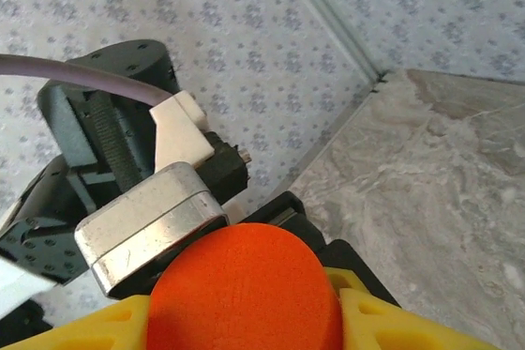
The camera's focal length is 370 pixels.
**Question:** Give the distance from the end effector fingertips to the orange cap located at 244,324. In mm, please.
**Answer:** 16mm

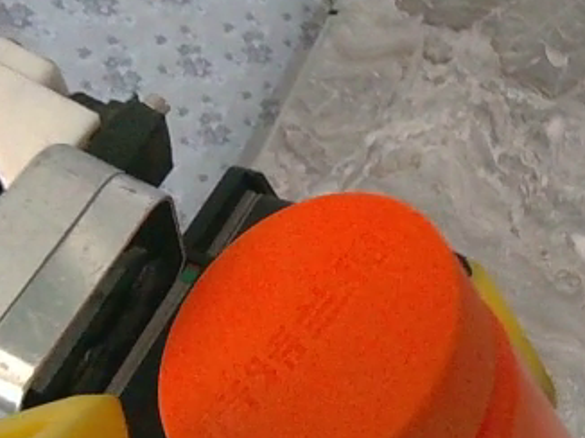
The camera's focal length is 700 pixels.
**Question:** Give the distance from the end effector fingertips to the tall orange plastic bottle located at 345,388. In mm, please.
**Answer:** 9mm

